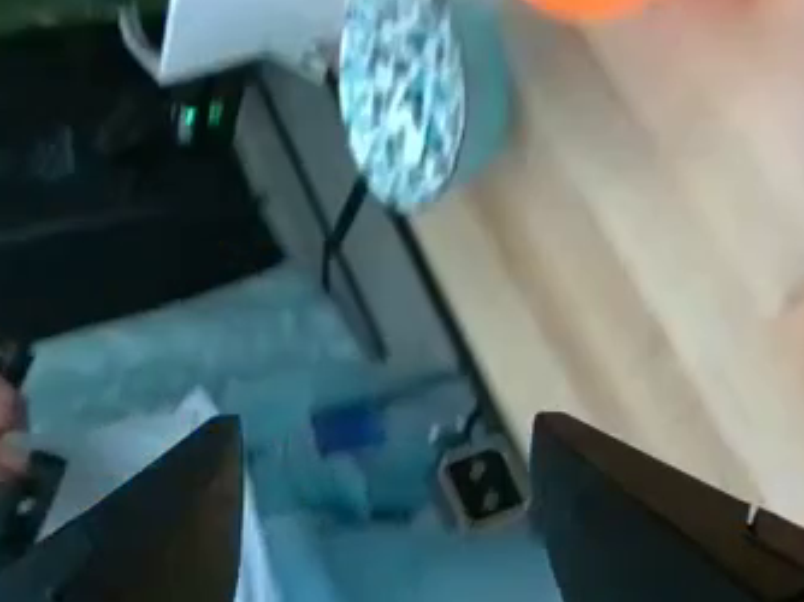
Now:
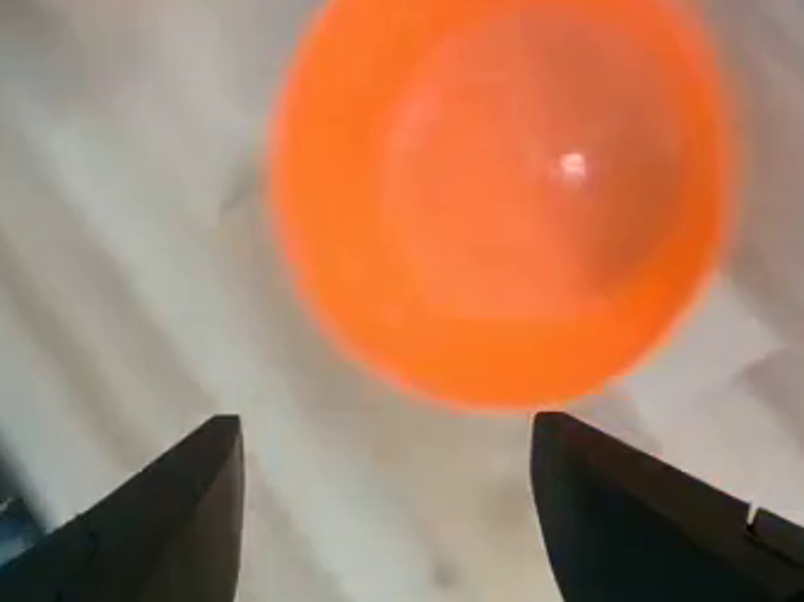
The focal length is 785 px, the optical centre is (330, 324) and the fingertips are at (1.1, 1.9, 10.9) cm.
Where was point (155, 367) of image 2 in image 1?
[674, 402]
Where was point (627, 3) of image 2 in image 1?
out of view
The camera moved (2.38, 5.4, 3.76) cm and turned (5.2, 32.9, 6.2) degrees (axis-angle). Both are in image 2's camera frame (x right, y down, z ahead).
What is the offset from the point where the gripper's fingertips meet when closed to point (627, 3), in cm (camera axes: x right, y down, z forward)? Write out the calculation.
In image 1: out of view, so can't triangulate
Estimated depth ≈ 19.1 cm
Right of the camera = (x − centre x) × depth / focal length = (627 − 330) × 19.1 / 785 = 7.2 cm
Down from the camera = (y − centre y) × depth / focal length = (3 − 324) × 19.1 / 785 = -7.8 cm
Offset = (right, down, depth) − fingertips = (7.2, -7.8, 19.1) − (1.1, 1.9, 10.9) = (6.1, -9.7, 8.2) cm
Would closing now pinch that exact spot? no
